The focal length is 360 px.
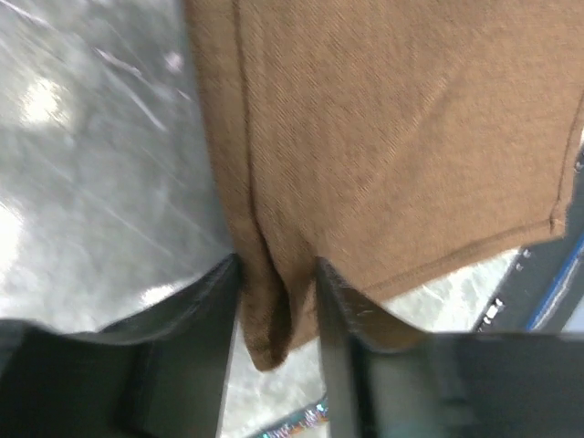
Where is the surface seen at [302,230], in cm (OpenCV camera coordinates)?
(0.5, 0.4, 15.2)

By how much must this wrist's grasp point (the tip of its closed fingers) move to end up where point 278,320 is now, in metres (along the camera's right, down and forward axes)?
(0.001, 0.025, 0.006)

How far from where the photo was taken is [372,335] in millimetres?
70

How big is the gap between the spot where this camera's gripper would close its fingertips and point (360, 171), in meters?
0.055

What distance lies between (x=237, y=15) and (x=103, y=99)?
0.052 metres

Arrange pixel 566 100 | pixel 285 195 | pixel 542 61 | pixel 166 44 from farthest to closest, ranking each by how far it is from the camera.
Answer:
pixel 566 100
pixel 542 61
pixel 285 195
pixel 166 44

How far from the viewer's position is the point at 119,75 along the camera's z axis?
11.4 centimetres

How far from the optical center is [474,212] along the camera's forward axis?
209 mm

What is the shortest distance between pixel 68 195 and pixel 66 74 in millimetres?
39

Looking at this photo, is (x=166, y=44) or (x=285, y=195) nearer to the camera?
(x=166, y=44)

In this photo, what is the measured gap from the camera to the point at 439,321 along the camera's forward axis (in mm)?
240

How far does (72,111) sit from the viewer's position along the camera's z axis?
112mm

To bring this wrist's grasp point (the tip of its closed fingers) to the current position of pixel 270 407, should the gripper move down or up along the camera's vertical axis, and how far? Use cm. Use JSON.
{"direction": "down", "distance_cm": 8.6}

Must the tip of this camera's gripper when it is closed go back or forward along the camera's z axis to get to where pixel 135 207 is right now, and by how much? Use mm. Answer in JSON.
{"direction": "back", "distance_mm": 19}

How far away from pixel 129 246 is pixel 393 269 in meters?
0.131

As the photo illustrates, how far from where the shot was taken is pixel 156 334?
6.8cm

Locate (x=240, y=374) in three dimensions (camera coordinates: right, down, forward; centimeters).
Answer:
(-2.5, 7.8, 18.0)

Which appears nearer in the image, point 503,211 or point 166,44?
point 166,44

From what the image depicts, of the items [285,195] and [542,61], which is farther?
[542,61]

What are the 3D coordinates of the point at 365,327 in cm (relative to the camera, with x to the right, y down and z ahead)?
(1.6, 2.3, 7.7)

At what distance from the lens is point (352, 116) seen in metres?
0.149

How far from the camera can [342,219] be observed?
0.162 metres

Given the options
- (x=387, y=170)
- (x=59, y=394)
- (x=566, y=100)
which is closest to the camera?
(x=59, y=394)

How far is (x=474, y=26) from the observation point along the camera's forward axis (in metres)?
0.163

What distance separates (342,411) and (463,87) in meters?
0.163

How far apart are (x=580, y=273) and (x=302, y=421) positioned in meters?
0.261

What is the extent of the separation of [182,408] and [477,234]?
20.1 cm
